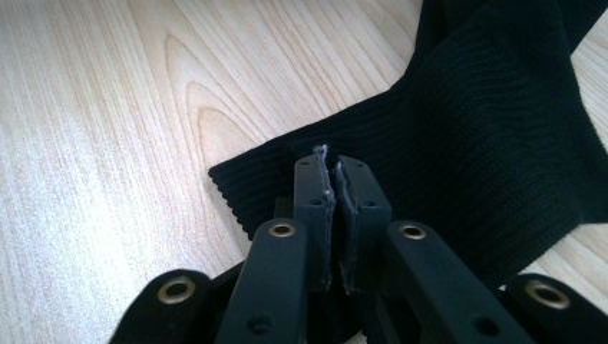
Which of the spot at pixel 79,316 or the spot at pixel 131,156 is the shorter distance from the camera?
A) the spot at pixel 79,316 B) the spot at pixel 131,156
A
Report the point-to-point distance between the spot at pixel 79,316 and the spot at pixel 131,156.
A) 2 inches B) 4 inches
A
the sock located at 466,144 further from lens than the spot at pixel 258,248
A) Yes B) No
A
